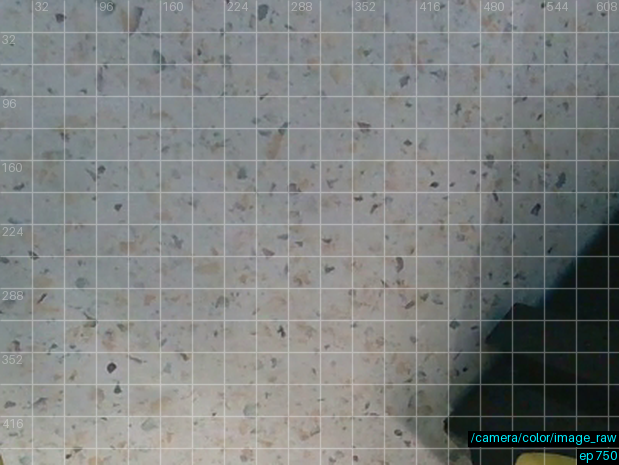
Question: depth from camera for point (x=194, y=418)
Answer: 136 mm

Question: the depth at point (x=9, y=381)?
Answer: 116 mm

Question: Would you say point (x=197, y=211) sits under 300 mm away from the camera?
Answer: yes

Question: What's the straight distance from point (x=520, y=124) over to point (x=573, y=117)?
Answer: 20 mm

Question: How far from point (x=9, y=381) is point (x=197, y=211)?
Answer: 54 mm

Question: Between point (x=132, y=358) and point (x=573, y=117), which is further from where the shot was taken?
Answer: point (x=573, y=117)

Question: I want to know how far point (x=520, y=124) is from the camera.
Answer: 169 mm

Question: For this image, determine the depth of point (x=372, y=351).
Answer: 156 mm

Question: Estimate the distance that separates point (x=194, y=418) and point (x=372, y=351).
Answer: 49 mm

